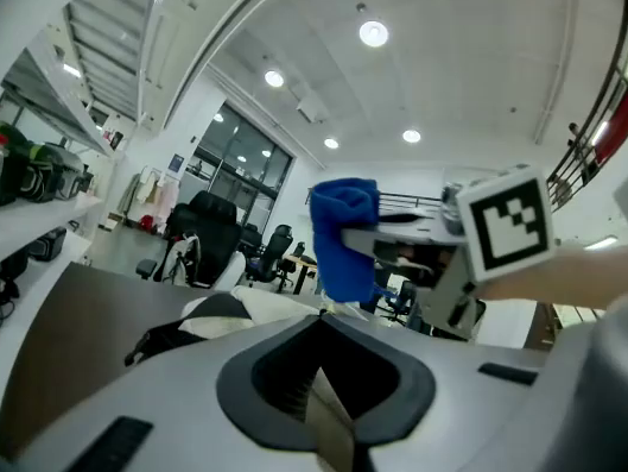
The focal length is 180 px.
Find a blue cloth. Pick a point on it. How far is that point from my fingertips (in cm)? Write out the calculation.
Where the fingertips would meet: pixel (328, 310), depth ≈ 11.0 cm
Blue cloth: pixel (338, 203), depth ≈ 18.5 cm
Forward = object depth - fingertip depth = 18.5 - 11.0 = 7.5 cm
Right of the fingertips ≈ 1.6 cm
Down from the fingertips ≈ -7.9 cm
Straight-line distance = √(forward² + right² + down²) = √(7.5² + 1.6² + (-7.9)²) = 11.0 cm
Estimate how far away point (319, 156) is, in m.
7.755
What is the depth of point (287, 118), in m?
5.921
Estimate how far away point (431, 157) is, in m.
5.513
